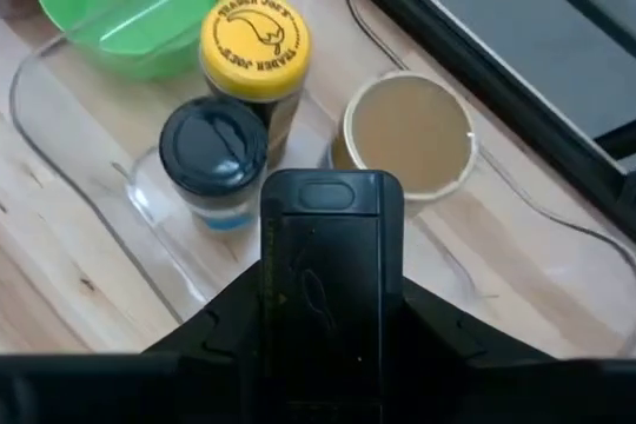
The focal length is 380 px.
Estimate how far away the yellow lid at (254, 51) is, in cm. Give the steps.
Real size: about 4.8 cm
Endpoints: (200, 51), (311, 51)
Apparent size = 311 - 200 = 111 px
Depth = focal length * real size / apparent size = 380 * 4.8 / 111 = 16.4 cm
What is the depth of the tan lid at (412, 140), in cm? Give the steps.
Real size: about 5.7 cm
Endpoints: (350, 101), (468, 175)
Apparent size = sqrt((468 - 350)^2 + (175 - 101)^2) = 139 px
Depth = focal length * real size / apparent size = 380 * 5.7 / 139 = 15.6 cm
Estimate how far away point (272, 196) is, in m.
0.084
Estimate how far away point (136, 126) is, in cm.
26.8
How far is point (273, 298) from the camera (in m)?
0.081
